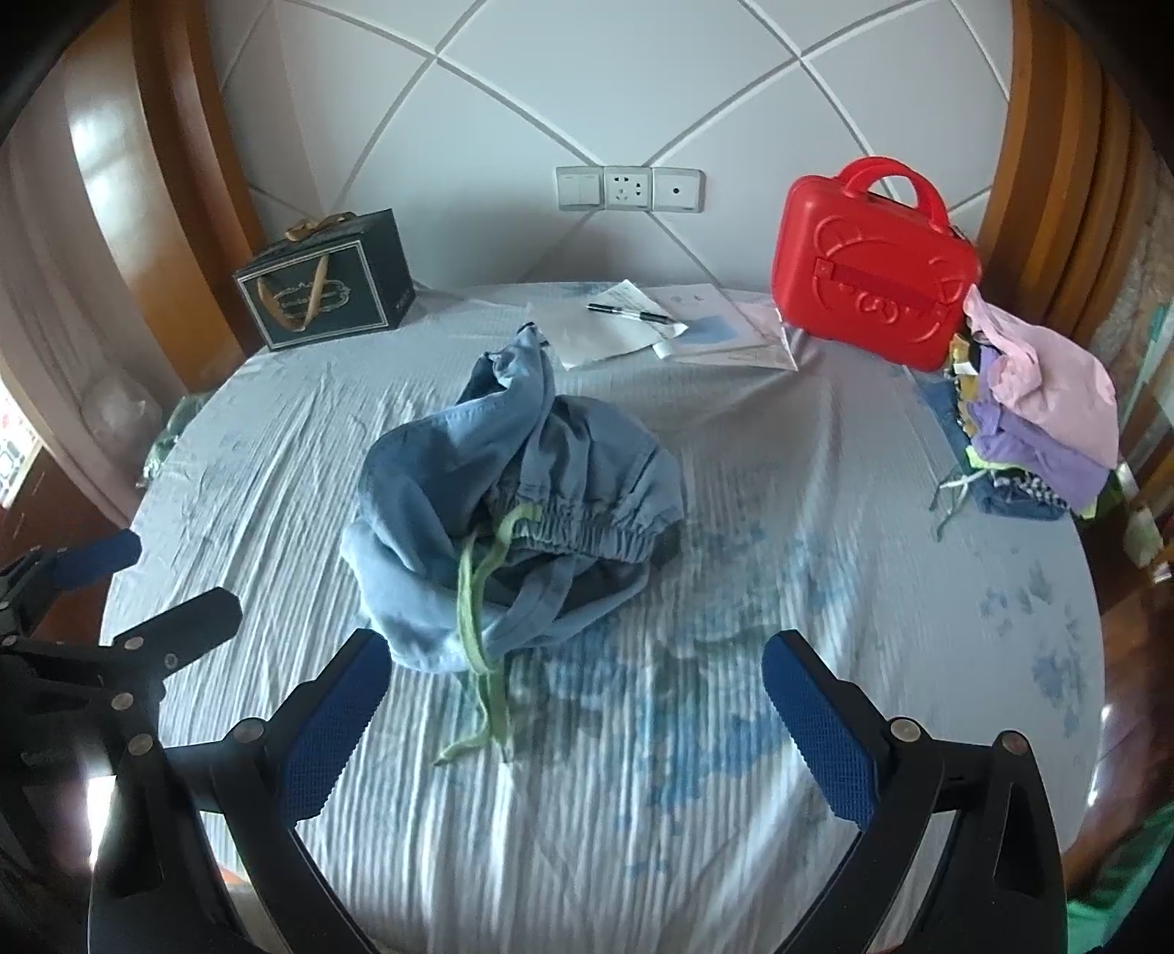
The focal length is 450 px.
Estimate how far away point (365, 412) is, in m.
0.52
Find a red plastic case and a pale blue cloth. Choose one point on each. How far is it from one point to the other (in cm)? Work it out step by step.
Red plastic case: at (874, 273), depth ≈ 40.5 cm
Pale blue cloth: at (446, 475), depth ≈ 33.3 cm
Gap across the image ≈ 51.5 cm
Depth gap = 40.5 - 33.3 = 7.2 cm
Total distance = sqrt(gap across the image^2 + depth gap^2) = sqrt(51.5^2 + 7.2^2) = 52.0 cm
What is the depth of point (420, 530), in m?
0.32
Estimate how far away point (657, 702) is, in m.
0.31
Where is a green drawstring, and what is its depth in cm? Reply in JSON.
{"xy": [470, 581], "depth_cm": 30.6}
